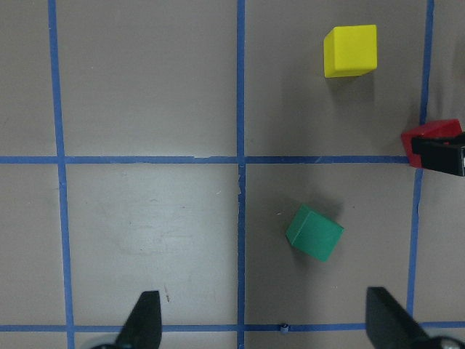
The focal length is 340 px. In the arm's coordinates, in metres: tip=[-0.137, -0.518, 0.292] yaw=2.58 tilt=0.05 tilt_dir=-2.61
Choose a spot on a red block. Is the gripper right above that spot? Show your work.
Red block: pixel (438, 129)
Going straight down, the gripper lands at: (240, 203)
Gap right in the image ≈ 0.235 m
Gap up in the image ≈ 0.091 m
Image right, in the arm's axes = (cos(yaw), sin(yaw)) = (cos(2.58), sin(2.58)) = (-0.846, 0.533)
Image up, in the arm's axes = (-sin(yaw), cos(yaw)) = (-0.533, -0.846)
Move = gap right × image right + gap up × image up = 0.235 × (-0.846, 0.533) + 0.091 × (-0.533, -0.846) = (-0.247, 0.048) m
New position = tip + move = (-0.137, -0.518) + (-0.247, 0.048) = (-0.384, -0.470) m
Distance to move = √((-0.247)² + 0.048²) = 0.252 m
Lined up (within 0.02 m)? 0.252 ≥ 0.02, so no
